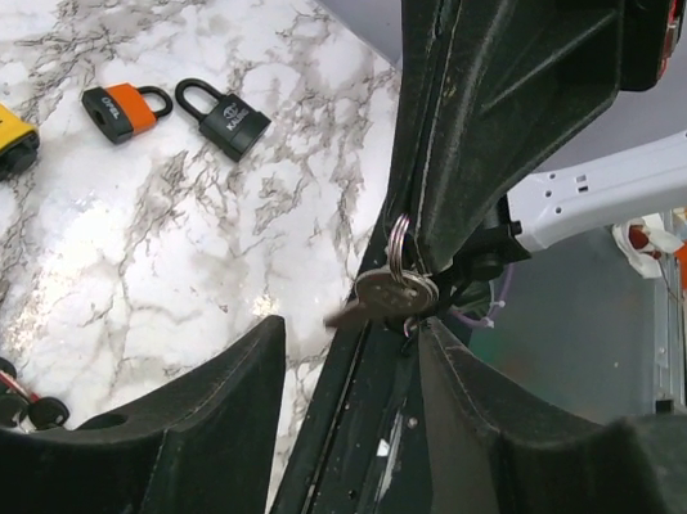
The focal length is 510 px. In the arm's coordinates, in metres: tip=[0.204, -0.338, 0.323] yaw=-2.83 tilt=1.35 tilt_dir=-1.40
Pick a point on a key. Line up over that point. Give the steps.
Key: at (384, 298)
Where the gripper would land: (352, 329)
Error right in the image ≈ -0.009 m, ignoring height (the point only appears right of the landing spot because of the viewpoint)
Error up in the image ≈ -0.001 m
Image right, in the arm's axes = (cos(yaw), sin(yaw)) = (cos(-2.83), sin(-2.83)) = (-0.952, -0.307)
Image up, in the arm's axes = (-sin(yaw), cos(yaw)) = (0.307, -0.952)
Move = error right * image right + error up * image up = -0.009 * (-0.952, -0.307) + (-0.001) * (0.307, -0.952) = (0.008, 0.004) m
New position = tip + move = (0.204, -0.338) + (0.008, 0.004) = (0.212, -0.334) m
Length of the move = sqrt(0.008^2 + 0.004^2) = 0.009 m
Lined up to begin with (within 0.02 m)? 0.009 < 0.02, so yes
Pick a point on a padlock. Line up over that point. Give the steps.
Padlock: at (232, 125)
Where the gripper would land: (352, 329)
Error right in the image ≈ 0.019 m, ignoring height (the point only appears left of the landing spot because of the viewpoint)
Error up in the image ≈ 0.278 m
Image right, in the arm's axes = (cos(yaw), sin(yaw)) = (cos(-2.83), sin(-2.83)) = (-0.952, -0.307)
Image up, in the arm's axes = (-sin(yaw), cos(yaw)) = (0.307, -0.952)
Move = error right * image right + error up * image up = 0.019 * (-0.952, -0.307) + 0.278 * (0.307, -0.952) = (0.067, -0.270) m
New position = tip + move = (0.204, -0.338) + (0.067, -0.270) = (0.271, -0.608) m
Length of the move = sqrt(0.067^2 + (-0.270)^2) = 0.278 m
Lined up to begin with (within 0.02 m)? 0.278 >= 0.02, so no
